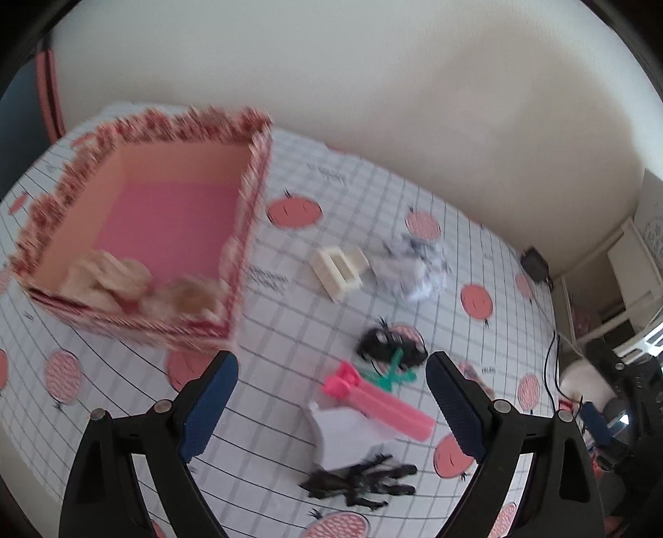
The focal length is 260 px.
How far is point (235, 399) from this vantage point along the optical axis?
190 mm

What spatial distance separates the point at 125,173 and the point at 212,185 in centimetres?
13.7

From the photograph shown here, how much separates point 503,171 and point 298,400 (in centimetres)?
50.5

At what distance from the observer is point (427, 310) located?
291 mm

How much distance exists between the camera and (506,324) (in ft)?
1.049

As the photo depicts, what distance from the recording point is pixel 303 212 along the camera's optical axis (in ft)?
1.024

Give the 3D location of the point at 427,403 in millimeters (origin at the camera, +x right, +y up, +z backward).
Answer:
(105, -128, -237)

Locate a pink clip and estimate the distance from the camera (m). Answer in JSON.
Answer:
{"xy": [381, 402], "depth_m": 0.196}

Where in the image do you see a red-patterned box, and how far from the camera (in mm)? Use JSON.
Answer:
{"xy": [253, 199], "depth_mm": 188}

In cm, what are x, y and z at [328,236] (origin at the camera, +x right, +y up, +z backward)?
(-0.1, 5.7, -30.3)

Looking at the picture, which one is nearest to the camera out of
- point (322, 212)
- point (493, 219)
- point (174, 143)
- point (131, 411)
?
point (131, 411)

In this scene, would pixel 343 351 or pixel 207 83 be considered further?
pixel 207 83

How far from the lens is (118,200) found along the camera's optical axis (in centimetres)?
23.7

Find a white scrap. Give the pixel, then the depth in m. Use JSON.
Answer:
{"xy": [344, 431], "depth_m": 0.183}

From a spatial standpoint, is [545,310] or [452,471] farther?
[545,310]

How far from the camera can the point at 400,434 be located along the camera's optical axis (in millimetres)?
196

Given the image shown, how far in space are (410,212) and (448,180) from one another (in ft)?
0.545

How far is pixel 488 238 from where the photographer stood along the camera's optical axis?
1.319 ft

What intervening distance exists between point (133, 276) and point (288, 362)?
0.161 meters

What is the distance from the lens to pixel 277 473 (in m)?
0.168
